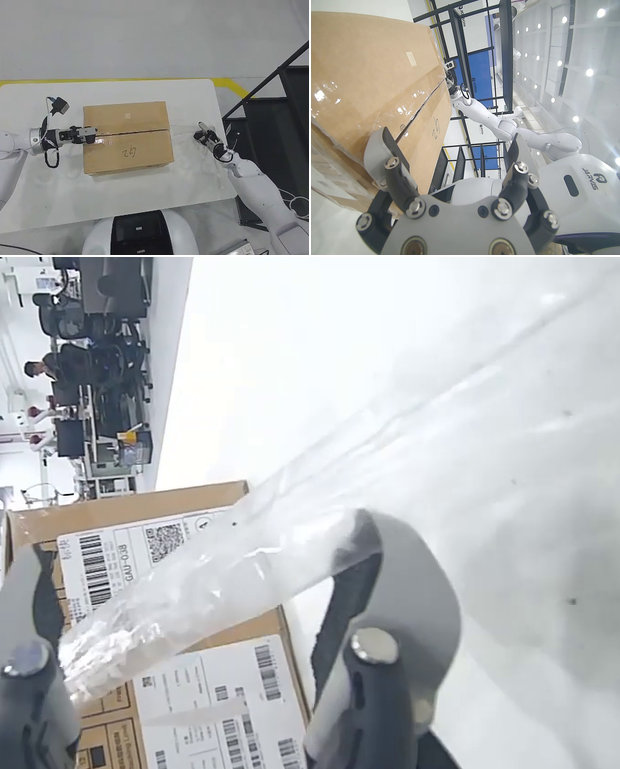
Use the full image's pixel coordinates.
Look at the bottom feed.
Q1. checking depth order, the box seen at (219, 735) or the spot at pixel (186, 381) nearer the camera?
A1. the box seen at (219, 735)

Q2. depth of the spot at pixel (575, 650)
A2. approximately 114 millimetres

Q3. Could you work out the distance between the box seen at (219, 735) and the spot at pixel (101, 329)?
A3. approximately 4638 millimetres

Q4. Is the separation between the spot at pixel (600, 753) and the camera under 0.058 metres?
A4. no

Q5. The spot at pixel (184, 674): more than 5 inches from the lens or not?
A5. yes

